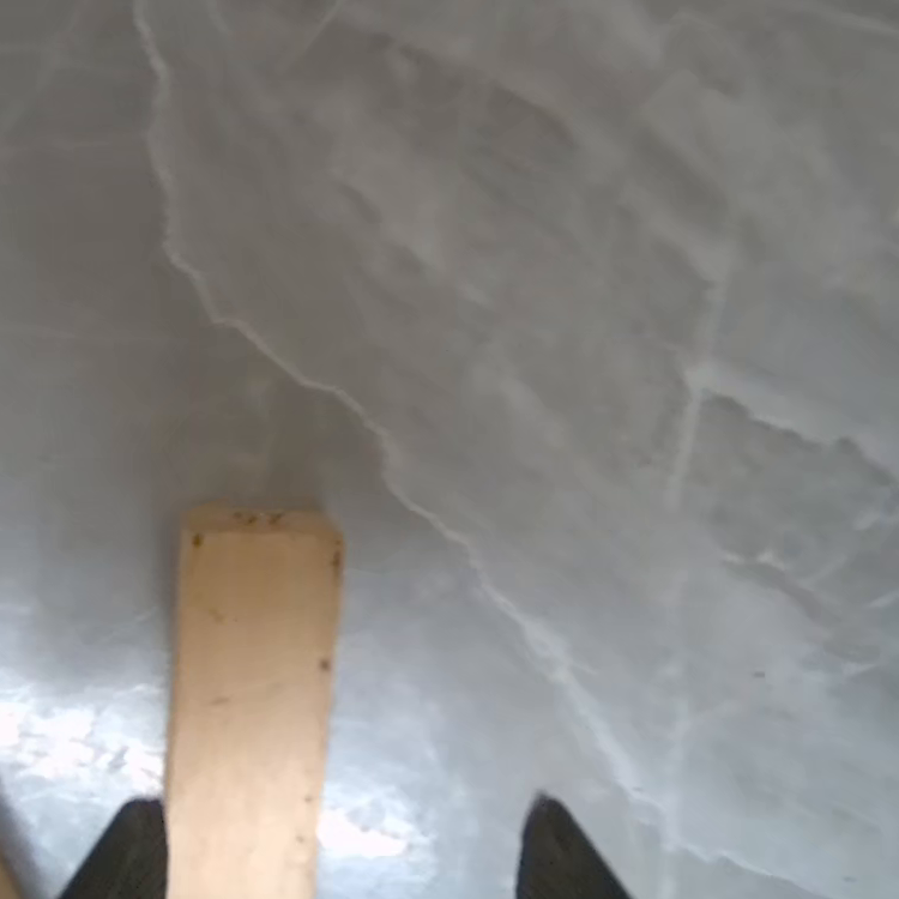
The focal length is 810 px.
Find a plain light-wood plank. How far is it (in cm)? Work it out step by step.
Location: (259, 581)
Edges: (168, 759), (324, 768)
Size in pixels = sqrt((324 - 168)^2 + (768 - 759)^2) = 156 px
True size ≈ 2.4 cm
Depth = focal length * true size / size in pixels = 810 * 2.4 / 156 = 12.5 cm
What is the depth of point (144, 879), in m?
0.09
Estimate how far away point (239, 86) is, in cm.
12.6
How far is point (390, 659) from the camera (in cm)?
14.4
